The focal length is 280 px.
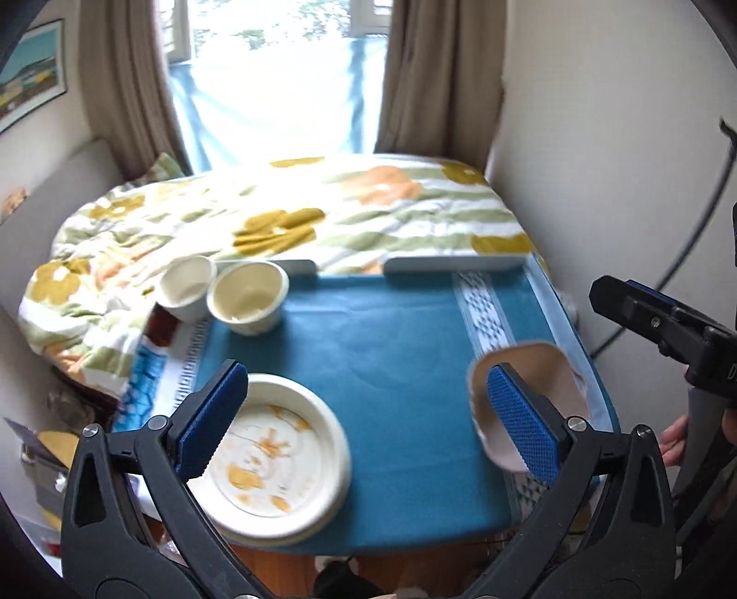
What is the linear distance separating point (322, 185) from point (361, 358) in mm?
825

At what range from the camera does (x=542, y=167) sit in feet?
2.772

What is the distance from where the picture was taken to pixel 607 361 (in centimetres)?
57.4

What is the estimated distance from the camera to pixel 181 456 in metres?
0.056

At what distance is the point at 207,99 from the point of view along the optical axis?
1109 mm

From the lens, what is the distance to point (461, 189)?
1022 millimetres

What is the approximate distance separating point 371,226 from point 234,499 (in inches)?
30.01

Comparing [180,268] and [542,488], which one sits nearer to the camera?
[542,488]

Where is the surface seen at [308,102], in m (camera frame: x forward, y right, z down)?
(1.230, -0.313, -0.925)

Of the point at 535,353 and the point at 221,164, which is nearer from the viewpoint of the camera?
the point at 535,353

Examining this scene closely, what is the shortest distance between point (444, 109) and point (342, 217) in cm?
80.4

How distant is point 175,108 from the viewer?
1082 millimetres

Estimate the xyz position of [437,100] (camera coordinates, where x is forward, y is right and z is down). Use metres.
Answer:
(1.104, 0.320, -0.847)

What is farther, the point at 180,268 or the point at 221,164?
the point at 221,164

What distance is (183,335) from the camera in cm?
36.7

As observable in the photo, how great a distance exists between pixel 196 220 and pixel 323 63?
96.7 centimetres

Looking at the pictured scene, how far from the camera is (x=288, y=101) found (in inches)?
47.65

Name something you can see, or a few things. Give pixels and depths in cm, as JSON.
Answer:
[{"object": "stacked floral plates", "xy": [275, 453], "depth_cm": 24.6}]
